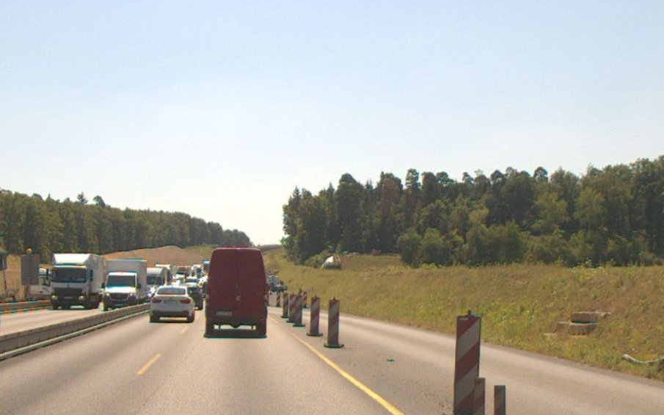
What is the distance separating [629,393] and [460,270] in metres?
56.0

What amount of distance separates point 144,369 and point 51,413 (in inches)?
306

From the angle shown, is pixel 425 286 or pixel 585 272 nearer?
pixel 585 272

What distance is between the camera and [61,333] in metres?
31.4

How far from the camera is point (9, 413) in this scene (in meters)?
14.0

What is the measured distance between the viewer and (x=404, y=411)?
584 inches

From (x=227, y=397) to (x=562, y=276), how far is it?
34800mm

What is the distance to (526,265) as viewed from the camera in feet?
195

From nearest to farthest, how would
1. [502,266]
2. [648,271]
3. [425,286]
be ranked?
[648,271]
[502,266]
[425,286]

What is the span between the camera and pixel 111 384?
1840cm

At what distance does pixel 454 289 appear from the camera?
66824 millimetres

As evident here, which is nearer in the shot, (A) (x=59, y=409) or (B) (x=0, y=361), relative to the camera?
(A) (x=59, y=409)

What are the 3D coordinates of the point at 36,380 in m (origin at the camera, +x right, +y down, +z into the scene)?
(-4.87, 2.71, 19.17)

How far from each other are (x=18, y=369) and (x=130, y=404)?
6.80 metres

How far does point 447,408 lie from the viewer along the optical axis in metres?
15.4

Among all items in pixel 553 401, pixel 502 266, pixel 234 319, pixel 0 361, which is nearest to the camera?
pixel 553 401

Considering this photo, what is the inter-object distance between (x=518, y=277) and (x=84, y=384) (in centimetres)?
4061

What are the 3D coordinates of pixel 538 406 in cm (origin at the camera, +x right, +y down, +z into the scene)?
(278, 255, 1599)

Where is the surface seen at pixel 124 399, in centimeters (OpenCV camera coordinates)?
(-282, 248, 1585)

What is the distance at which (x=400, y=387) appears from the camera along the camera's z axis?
18.5m

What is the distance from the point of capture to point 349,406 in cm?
1542

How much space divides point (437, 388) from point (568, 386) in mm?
2480

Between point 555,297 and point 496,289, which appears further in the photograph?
point 496,289
